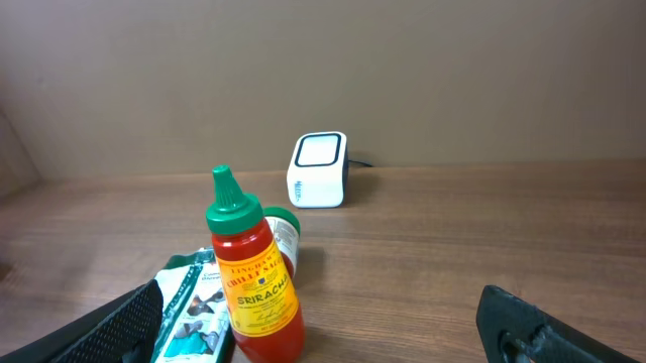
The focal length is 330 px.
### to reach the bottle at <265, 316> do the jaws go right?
no

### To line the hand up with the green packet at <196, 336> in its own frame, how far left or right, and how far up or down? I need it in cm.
left 11.6 and down 18.8

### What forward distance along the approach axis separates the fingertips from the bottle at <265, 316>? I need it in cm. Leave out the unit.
10.5

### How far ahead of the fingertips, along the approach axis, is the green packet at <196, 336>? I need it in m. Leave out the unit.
0.143

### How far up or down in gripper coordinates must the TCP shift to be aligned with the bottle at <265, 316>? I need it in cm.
down 12.0

